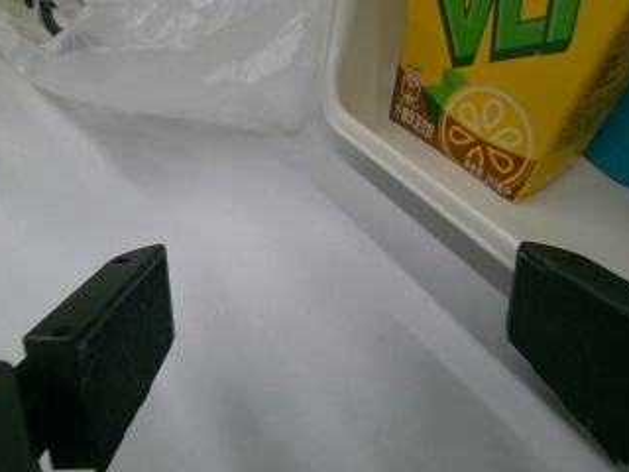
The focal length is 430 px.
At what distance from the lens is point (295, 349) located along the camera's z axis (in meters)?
0.121

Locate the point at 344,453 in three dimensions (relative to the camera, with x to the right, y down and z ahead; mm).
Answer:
(7, 53, 105)

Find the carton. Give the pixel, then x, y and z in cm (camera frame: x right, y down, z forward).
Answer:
(517,89), at (6.1, -4.4, 13.0)

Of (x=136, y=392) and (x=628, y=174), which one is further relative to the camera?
(x=628, y=174)

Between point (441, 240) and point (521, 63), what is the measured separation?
5.8cm

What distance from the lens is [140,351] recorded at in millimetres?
76

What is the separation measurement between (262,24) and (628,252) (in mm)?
137

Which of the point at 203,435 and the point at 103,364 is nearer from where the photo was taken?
the point at 103,364

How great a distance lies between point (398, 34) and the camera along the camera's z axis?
0.156m

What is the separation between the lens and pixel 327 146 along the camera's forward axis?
17.4 cm

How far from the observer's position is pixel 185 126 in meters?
0.183

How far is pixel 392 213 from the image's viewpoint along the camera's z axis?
0.499 ft

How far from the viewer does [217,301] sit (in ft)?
0.430

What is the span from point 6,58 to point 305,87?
0.095 meters

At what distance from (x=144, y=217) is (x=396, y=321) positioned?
95 mm

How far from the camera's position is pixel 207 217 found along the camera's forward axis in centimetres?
15.2

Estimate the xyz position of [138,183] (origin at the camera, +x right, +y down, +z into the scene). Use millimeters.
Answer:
(-68, -20, 162)
